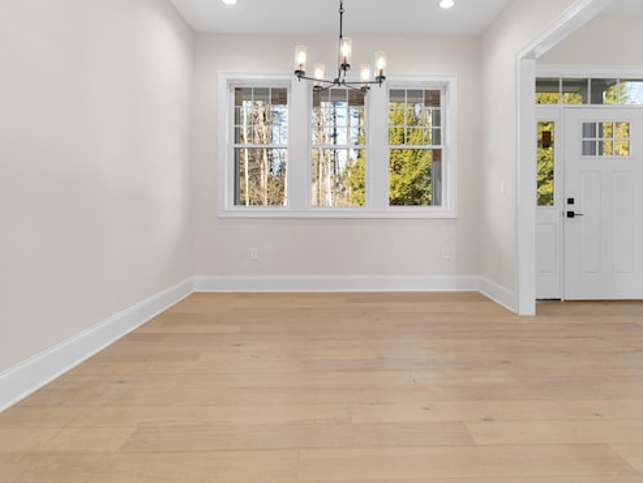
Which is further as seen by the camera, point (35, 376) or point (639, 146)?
point (639, 146)

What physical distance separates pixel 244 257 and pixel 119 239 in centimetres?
202

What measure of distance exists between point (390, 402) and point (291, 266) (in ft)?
10.6

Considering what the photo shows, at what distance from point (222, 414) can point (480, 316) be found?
265cm

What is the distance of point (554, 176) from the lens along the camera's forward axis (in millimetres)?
4617

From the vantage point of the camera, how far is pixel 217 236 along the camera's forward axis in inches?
205

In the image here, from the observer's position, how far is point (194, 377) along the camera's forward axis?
247 cm

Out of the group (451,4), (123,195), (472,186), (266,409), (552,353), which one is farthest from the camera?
(472,186)

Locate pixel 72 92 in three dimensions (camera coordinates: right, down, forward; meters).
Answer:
(-1.48, -0.89, 2.68)

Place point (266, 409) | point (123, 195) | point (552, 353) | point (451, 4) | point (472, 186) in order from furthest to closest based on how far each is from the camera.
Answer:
1. point (472, 186)
2. point (451, 4)
3. point (123, 195)
4. point (552, 353)
5. point (266, 409)

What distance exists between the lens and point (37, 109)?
2355 millimetres

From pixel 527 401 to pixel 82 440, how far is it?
76.8 inches

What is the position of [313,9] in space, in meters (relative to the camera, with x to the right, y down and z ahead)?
(-0.07, -2.34, 4.43)

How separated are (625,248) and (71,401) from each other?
5142 mm

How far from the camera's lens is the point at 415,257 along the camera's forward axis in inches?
204

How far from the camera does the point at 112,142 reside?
3187 mm

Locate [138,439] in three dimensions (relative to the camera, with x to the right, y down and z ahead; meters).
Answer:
(-0.72, 0.78, 1.79)

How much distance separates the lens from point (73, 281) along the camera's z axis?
2.72 m

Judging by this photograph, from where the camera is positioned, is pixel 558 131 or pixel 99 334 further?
pixel 558 131

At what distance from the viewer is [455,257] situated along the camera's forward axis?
16.9 feet

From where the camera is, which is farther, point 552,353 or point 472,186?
point 472,186

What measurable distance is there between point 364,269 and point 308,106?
80.7 inches

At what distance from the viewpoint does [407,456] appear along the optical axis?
162cm
